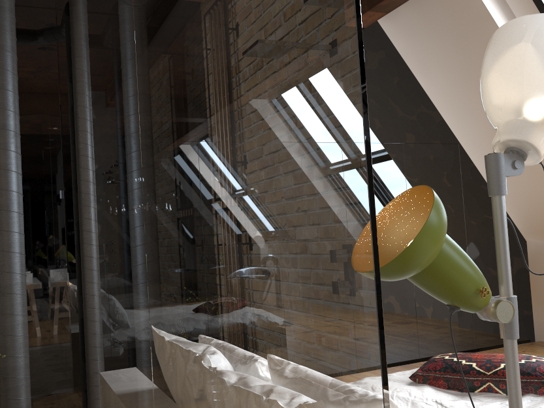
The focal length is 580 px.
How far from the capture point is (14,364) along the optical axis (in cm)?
368

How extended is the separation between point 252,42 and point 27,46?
11.6 feet

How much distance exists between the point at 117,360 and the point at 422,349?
11.2 ft

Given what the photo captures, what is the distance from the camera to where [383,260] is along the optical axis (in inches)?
40.7

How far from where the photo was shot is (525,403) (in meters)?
2.66

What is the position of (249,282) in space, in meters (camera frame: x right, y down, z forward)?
(-0.05, 0.16, 1.17)

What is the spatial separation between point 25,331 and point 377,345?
3.52 metres

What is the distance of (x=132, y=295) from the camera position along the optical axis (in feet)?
7.59

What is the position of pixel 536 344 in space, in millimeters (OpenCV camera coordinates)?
(2583, 1372, 5704)

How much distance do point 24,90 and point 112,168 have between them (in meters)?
1.89

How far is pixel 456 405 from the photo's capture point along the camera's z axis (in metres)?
2.65

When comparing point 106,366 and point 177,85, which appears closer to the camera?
point 177,85

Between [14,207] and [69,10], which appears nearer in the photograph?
[14,207]

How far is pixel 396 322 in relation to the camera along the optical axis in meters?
5.23

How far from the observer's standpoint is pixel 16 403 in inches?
144

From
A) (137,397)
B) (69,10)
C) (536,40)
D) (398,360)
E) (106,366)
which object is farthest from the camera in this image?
(398,360)

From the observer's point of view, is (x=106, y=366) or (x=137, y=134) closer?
(x=137, y=134)

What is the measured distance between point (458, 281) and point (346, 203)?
0.27 m

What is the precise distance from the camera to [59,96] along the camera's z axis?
4175 millimetres

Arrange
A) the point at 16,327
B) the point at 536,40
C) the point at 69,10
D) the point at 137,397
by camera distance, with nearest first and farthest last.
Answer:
the point at 536,40
the point at 137,397
the point at 16,327
the point at 69,10

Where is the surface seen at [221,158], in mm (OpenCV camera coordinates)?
(-115, -101, 1302)

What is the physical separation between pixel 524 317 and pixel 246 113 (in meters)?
5.54

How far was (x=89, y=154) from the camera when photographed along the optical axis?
131 inches
